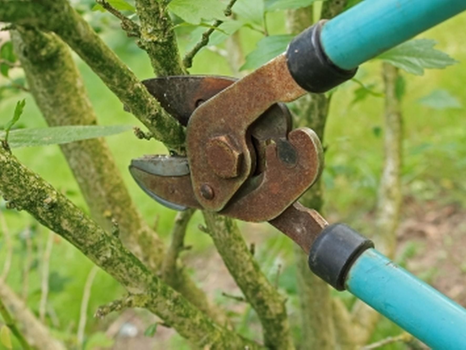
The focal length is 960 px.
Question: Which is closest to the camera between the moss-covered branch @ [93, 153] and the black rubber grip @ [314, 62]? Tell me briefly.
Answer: The closer one is the black rubber grip.

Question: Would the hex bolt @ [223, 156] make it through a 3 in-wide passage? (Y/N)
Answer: Y.

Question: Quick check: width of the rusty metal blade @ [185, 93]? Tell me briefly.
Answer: That'd be about 1.2 in.

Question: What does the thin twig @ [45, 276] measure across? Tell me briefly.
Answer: It's about 0.2 in across.

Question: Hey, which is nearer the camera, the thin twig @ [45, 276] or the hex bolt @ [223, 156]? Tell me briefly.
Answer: Looks like the hex bolt.

